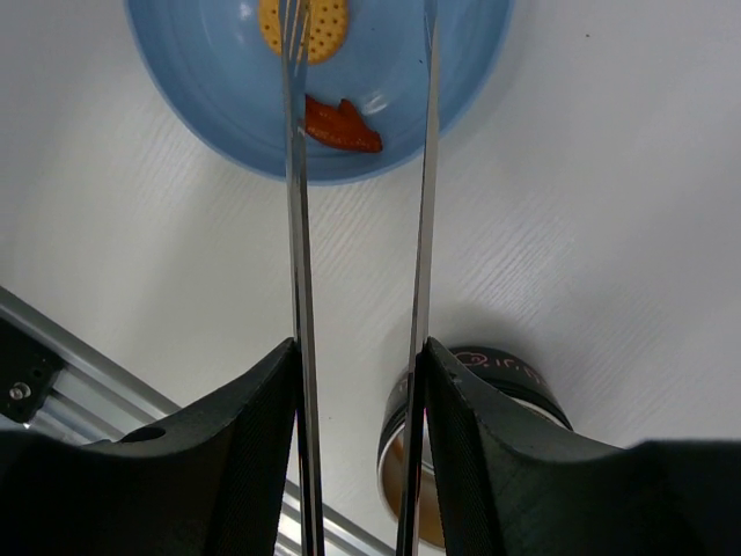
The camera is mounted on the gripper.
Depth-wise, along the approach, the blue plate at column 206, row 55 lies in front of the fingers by 184 millimeters.
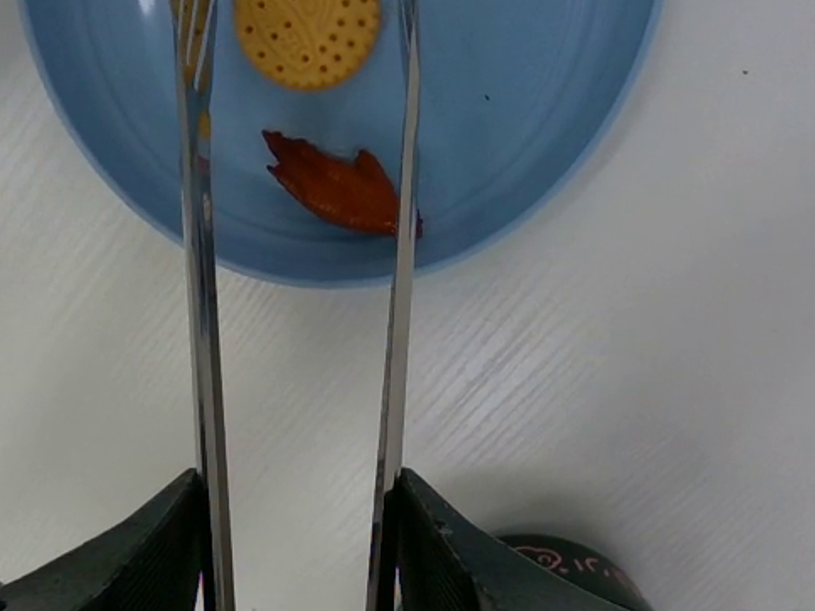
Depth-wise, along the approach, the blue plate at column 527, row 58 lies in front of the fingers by 149 millimeters.
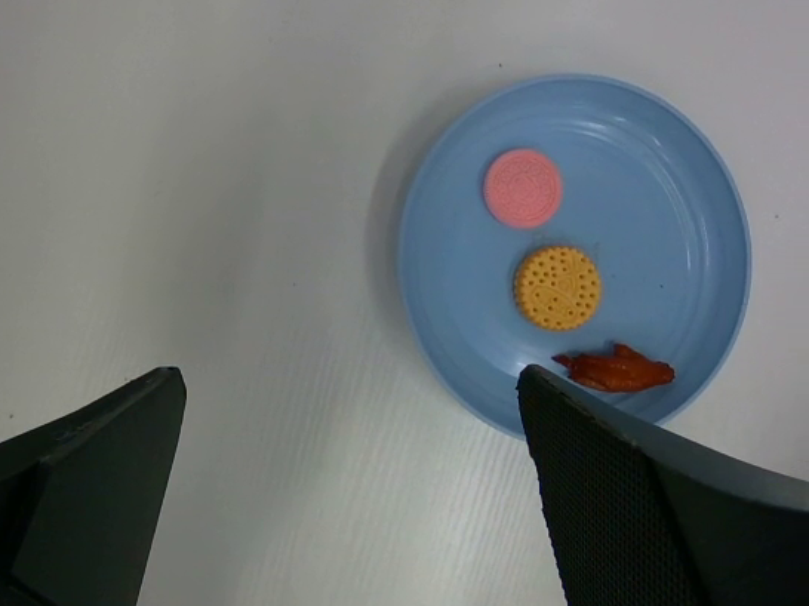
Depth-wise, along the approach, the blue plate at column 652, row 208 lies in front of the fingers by 179 millimeters.
